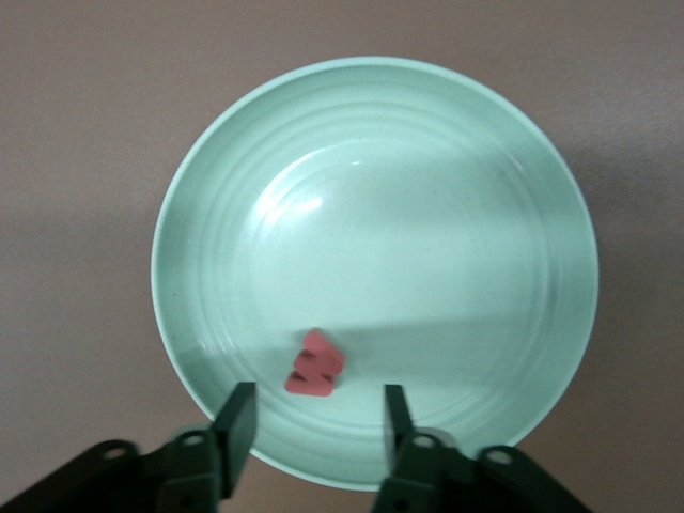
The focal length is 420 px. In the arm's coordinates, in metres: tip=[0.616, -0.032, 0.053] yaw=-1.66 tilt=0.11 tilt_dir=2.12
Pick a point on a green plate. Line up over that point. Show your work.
Green plate: at (449, 213)
Where the gripper would land: (333, 369)
Gap right in the image ≈ 0.057 m
Gap up in the image ≈ 0.078 m
Image right, in the arm's axes = (cos(yaw), sin(yaw)) = (cos(-1.66), sin(-1.66)) = (-0.089, -0.996)
Image up, in the arm's axes = (-sin(yaw), cos(yaw)) = (0.996, -0.089)
Move = gap right * image right + gap up * image up = 0.057 * (-0.089, -0.996) + 0.078 * (0.996, -0.089) = (0.073, -0.064) m
Goal = tip + move = (0.616, -0.032) + (0.073, -0.064) = (0.689, -0.096) m
Distance to move = sqrt(0.073^2 + (-0.064)^2) = 0.097 m
Lined up before the move (within 0.02 m)? 0.097 >= 0.02, so no
